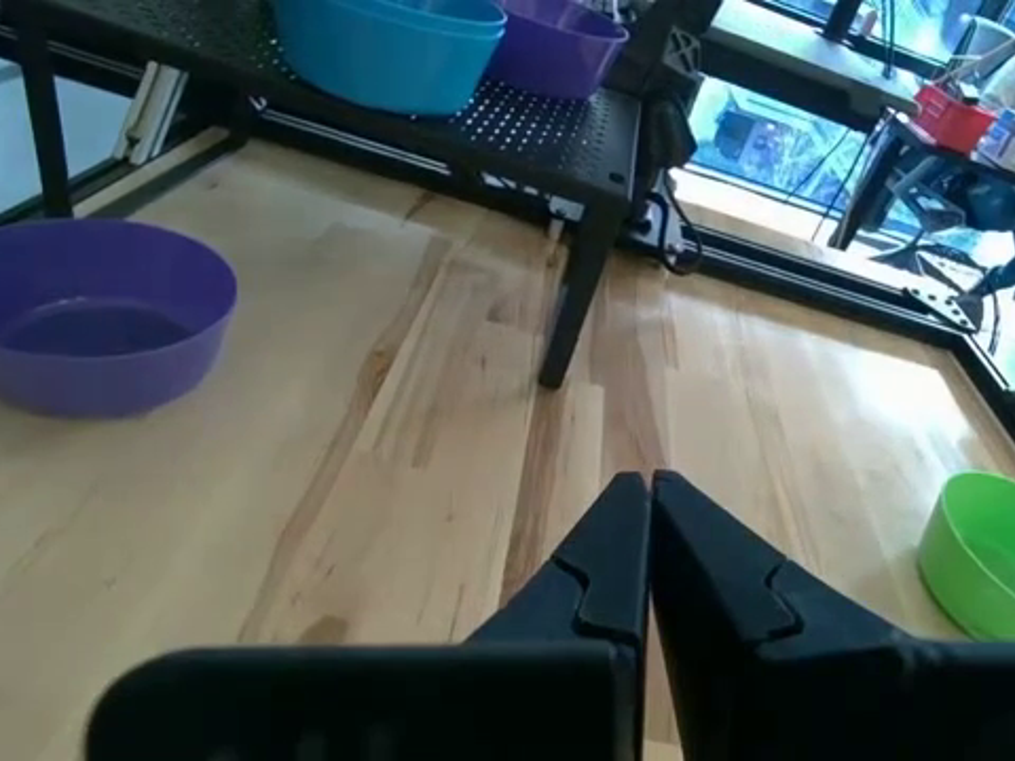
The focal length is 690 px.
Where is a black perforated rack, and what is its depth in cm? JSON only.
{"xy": [555, 144], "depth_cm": 38.3}
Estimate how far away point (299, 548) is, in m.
0.29
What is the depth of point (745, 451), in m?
0.45
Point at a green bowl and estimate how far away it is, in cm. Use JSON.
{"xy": [1005, 599], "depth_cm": 34.8}
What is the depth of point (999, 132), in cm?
211.4
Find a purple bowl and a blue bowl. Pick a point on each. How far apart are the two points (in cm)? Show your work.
Purple bowl: at (79, 305), depth ≈ 35.5 cm
Blue bowl: at (394, 56), depth ≈ 32.1 cm
Difference in the image plane ≈ 20.9 cm
Depth difference = 35.5 - 32.1 = 3.4 cm
Total distance = √(difference in the image plane² + depth difference²) = √(20.9² + 3.4²) = 21.2 cm
